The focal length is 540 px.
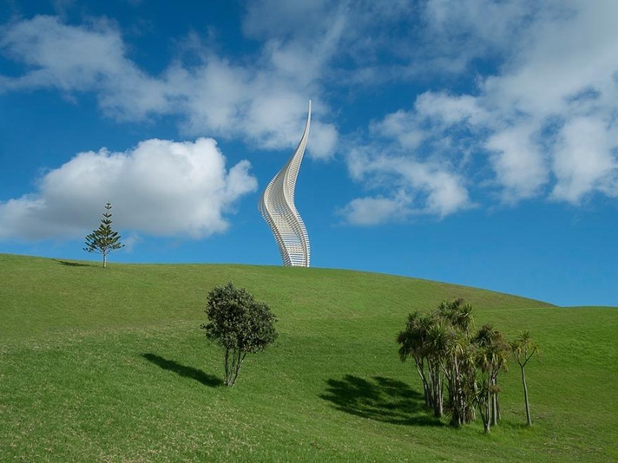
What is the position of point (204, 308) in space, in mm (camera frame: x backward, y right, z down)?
(-66879, -12876, 9485)

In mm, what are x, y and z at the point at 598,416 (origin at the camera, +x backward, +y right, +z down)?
(-40526, 21845, 13996)

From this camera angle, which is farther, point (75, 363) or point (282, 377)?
point (282, 377)

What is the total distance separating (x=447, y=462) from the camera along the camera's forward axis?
84.0 ft

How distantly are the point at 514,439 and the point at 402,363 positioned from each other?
16.2m

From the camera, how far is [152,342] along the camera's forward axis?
46.3 meters

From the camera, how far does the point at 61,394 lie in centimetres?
2808

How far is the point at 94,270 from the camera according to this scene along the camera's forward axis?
7997cm

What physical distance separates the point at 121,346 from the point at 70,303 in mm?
22333

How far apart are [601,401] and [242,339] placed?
30.3 m

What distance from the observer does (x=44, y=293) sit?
64.8m

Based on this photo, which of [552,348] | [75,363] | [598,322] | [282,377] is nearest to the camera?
[75,363]

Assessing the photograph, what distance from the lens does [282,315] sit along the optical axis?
217 feet

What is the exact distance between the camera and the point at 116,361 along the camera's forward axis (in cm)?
3842

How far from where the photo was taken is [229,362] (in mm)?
44816

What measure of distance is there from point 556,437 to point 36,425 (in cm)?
3054

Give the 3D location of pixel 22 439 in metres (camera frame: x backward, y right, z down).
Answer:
(-21.56, -11.33, 8.22)

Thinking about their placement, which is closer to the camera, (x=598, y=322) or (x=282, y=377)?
(x=282, y=377)

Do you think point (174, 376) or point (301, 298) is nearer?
point (174, 376)

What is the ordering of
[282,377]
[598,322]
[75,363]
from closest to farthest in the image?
1. [75,363]
2. [282,377]
3. [598,322]

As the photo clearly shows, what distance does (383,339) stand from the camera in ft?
187

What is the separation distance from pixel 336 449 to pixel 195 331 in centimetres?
2969

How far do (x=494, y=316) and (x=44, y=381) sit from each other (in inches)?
2280
